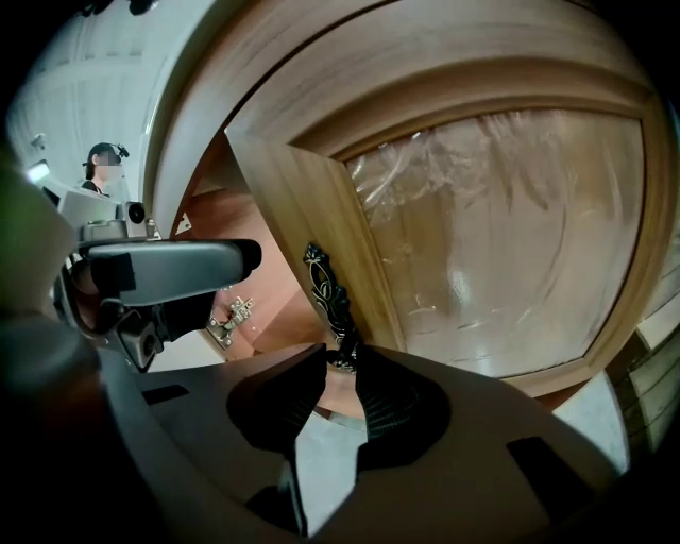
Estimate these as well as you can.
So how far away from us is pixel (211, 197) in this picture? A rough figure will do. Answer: 0.28 meters.
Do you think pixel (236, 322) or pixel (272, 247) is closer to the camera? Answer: Pixel (236, 322).
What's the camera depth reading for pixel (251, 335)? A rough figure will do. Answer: 0.31 meters.
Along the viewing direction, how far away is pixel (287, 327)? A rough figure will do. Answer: 0.33 meters.
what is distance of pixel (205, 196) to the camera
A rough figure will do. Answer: 0.27 meters.
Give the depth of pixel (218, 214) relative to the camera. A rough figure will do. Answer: 0.29 meters.
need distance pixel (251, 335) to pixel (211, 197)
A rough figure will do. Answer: 0.32 meters.
